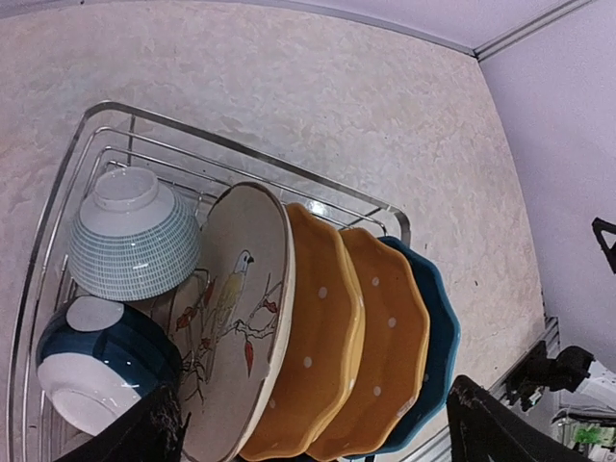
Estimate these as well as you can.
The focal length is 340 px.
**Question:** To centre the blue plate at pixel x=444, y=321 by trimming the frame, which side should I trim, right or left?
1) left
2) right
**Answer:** 1)

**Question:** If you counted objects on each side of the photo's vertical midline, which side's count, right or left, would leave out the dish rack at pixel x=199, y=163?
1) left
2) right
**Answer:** 2)

